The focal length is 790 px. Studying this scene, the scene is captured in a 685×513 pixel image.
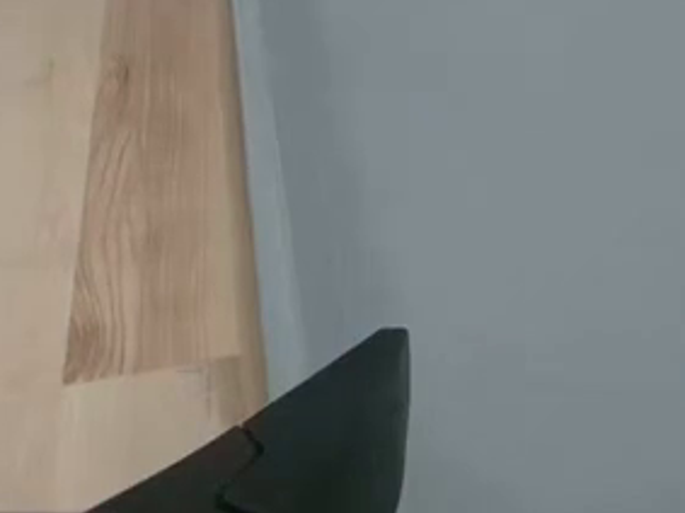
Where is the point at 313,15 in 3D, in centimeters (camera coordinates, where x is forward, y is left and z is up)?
(33.3, 1.1, 10.1)

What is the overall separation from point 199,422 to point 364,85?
5.77 inches

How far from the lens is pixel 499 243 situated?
238 mm

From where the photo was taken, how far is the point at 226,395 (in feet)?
0.685

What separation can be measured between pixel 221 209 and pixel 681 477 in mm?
157

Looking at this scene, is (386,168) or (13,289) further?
(386,168)

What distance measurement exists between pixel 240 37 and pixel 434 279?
11.7 cm

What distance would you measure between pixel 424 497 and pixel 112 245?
0.406 feet

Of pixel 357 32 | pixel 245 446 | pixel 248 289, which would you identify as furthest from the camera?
pixel 357 32

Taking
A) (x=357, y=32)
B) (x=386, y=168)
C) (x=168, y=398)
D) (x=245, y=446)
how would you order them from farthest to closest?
(x=357, y=32)
(x=386, y=168)
(x=168, y=398)
(x=245, y=446)

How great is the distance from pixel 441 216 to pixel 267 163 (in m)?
0.056

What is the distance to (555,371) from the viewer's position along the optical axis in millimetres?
204

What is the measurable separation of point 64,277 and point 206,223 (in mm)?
42

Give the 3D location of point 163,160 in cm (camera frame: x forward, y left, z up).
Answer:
(27.6, 5.8, 3.2)

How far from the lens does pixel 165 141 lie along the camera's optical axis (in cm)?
28.3

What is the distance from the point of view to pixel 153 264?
0.242 metres

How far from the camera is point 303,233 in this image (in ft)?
0.796

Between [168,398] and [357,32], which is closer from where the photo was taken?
[168,398]

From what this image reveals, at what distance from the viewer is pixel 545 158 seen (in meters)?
0.264

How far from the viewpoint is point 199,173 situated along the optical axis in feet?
0.886

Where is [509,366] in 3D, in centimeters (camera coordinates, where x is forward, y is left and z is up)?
(20.6, -4.5, -2.9)

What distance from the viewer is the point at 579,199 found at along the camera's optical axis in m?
0.249

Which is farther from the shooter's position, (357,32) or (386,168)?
(357,32)
